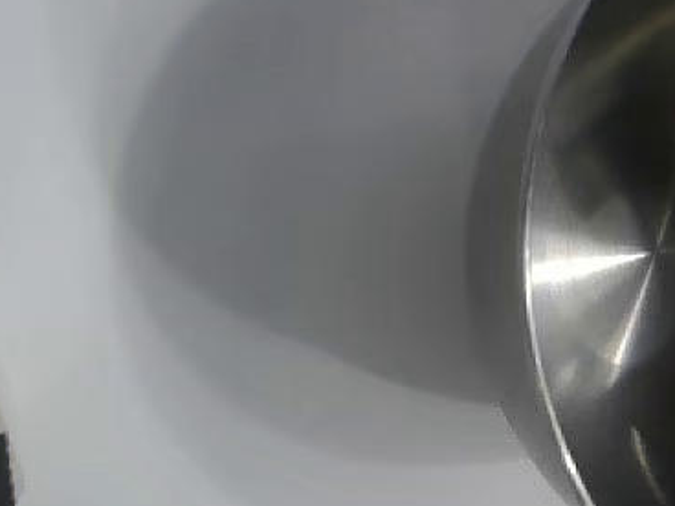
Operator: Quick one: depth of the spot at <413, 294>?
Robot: 0.325 m.
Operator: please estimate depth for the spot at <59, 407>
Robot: 0.298 m.
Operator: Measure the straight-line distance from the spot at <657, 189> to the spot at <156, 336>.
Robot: 0.166 m.
